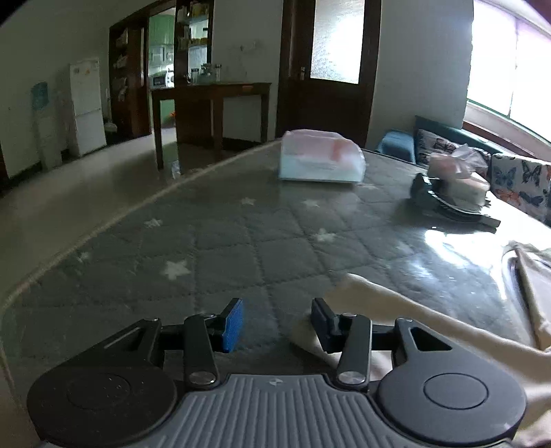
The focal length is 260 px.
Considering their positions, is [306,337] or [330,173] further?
[330,173]

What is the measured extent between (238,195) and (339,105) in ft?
7.181

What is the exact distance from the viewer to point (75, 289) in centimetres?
17.0

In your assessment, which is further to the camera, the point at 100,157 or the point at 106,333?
the point at 100,157

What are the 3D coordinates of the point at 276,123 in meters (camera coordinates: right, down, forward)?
(-0.015, -1.136, 2.253)

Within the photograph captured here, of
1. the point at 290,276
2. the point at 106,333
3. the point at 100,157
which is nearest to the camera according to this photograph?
the point at 106,333

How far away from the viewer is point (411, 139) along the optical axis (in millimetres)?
1481

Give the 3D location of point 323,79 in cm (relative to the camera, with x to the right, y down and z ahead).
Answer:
(43.0, -151.8, 201.1)

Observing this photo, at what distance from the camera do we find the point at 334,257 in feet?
0.748

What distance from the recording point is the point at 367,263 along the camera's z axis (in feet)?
0.733

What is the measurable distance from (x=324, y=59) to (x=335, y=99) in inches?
17.98

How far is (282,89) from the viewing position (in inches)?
81.15

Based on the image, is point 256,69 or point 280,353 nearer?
point 280,353

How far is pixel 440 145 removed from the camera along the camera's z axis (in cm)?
145.7

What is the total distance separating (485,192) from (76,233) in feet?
6.680

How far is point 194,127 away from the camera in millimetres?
2581

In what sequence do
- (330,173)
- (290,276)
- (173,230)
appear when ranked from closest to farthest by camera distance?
(290,276) < (173,230) < (330,173)

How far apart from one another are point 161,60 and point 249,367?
4.934 metres

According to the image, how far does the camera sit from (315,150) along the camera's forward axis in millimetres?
336

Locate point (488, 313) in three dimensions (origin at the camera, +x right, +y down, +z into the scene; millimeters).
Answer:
(198, 66, 172)

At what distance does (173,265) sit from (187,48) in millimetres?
3250

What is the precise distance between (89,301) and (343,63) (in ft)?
8.473

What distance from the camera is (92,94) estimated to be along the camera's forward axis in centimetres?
240.5
